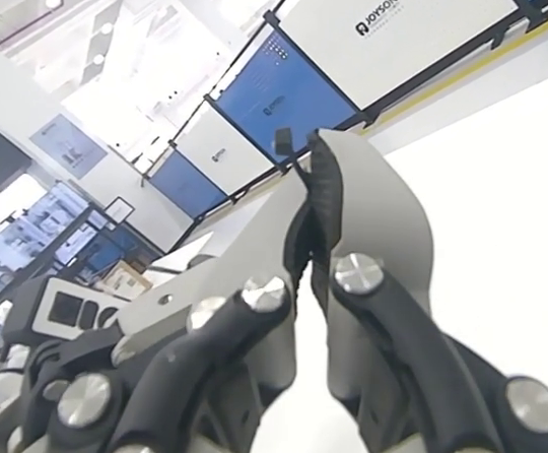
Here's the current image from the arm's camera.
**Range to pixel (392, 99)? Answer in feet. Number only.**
10

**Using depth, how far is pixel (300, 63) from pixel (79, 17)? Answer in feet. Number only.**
21

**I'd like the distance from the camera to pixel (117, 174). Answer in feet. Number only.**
19

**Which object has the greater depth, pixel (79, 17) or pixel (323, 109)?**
pixel (79, 17)

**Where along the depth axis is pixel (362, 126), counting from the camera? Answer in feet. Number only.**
11

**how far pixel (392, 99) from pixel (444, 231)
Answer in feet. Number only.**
9

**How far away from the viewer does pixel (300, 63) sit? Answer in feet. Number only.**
11

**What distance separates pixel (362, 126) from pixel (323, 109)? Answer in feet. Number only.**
1

